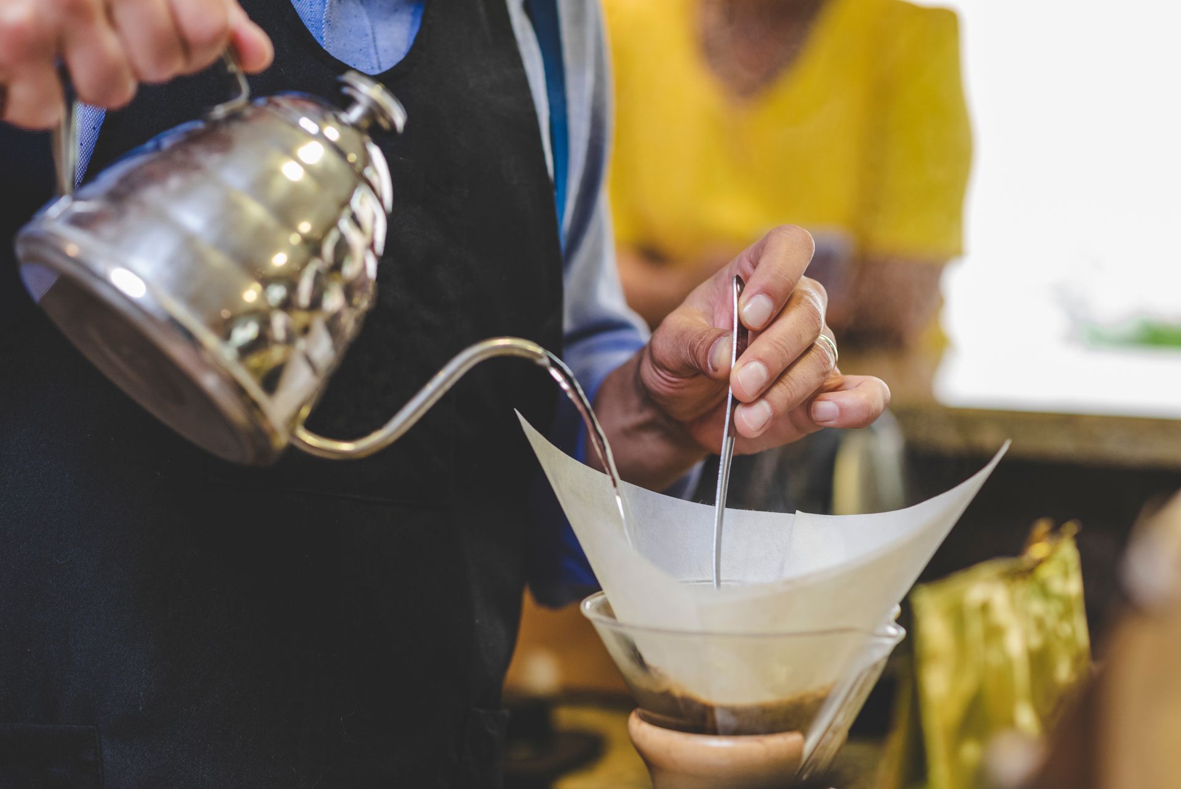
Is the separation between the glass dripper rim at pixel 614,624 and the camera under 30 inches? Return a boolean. true
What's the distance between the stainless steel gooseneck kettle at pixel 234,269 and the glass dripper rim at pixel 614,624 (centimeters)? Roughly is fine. approx. 20 centimeters
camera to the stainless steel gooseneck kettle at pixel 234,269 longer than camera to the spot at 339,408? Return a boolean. false
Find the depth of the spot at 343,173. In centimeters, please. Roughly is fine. approx. 50 centimeters
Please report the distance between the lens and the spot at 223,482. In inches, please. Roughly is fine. approx. 26 inches
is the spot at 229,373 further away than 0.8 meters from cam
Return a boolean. false
